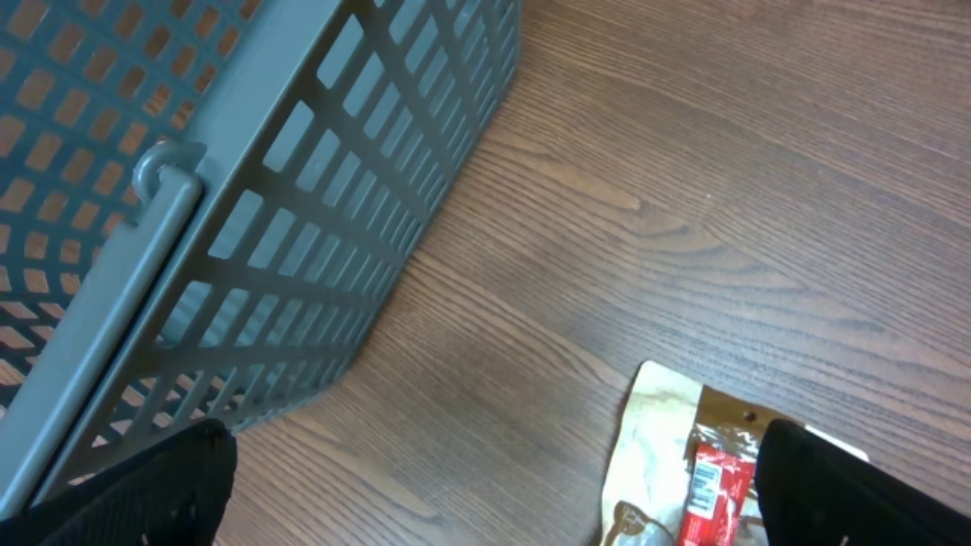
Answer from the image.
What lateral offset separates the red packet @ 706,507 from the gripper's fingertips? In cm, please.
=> right by 14.1 centimeters
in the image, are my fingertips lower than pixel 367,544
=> no
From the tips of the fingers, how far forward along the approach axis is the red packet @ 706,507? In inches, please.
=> 5.7 inches
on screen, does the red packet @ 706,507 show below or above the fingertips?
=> below
